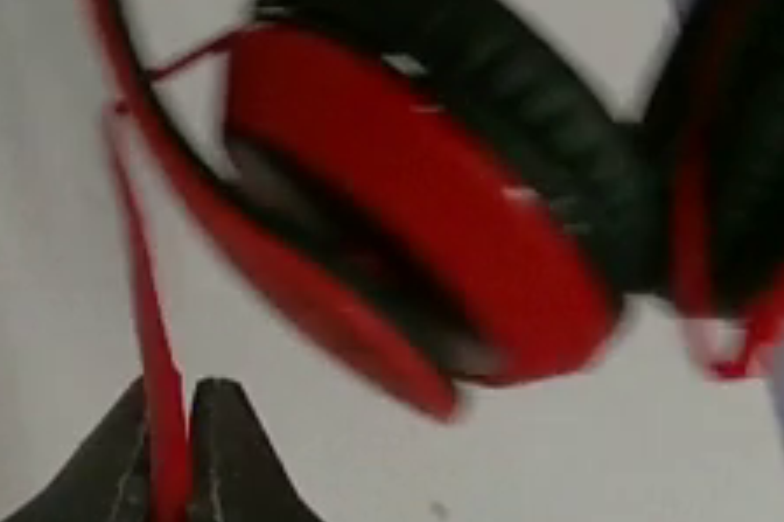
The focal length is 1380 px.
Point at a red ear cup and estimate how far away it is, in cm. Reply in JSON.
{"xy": [400, 113], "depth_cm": 21.6}
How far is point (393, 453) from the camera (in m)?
0.536
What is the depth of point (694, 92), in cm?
23.1
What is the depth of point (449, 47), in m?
0.215
